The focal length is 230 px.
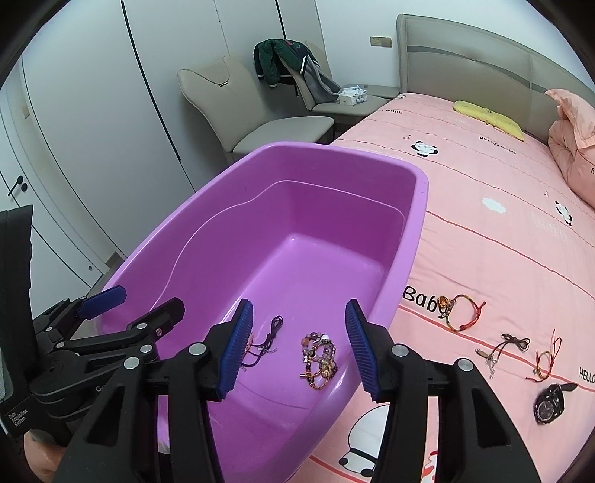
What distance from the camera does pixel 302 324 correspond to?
0.33m

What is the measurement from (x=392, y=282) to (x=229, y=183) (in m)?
0.25

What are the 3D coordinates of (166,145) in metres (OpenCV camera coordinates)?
(-0.628, -0.514, 0.862)

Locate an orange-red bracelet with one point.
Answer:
(462,312)

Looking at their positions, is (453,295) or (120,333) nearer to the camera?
(120,333)

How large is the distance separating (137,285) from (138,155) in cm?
91.2

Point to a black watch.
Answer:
(550, 403)

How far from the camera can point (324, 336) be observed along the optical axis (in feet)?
0.99

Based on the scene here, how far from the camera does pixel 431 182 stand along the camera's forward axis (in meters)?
0.50

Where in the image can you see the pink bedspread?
(501, 241)

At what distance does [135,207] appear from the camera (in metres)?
0.86

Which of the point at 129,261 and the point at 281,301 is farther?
the point at 281,301

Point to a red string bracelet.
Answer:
[547, 360]

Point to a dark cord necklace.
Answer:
(501, 347)

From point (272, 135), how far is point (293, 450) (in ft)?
3.46

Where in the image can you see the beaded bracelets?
[320, 353]

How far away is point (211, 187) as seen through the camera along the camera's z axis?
10.70 inches

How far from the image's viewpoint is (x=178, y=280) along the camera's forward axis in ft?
0.87

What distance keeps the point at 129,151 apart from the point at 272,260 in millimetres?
899

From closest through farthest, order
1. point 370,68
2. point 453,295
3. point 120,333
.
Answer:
point 120,333, point 453,295, point 370,68

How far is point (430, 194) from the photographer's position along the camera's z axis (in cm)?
47.1

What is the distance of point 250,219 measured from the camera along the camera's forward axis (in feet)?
1.15

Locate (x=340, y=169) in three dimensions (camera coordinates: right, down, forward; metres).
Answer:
(0.057, -0.116, 0.300)
